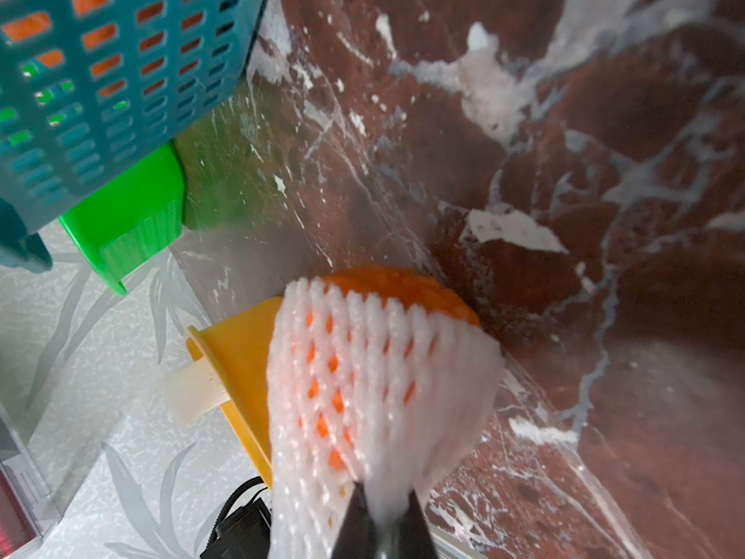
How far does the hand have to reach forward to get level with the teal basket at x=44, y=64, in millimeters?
28 mm.

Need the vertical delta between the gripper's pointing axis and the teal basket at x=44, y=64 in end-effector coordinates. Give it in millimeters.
Up: 92 mm.

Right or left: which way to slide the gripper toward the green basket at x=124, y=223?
Left.

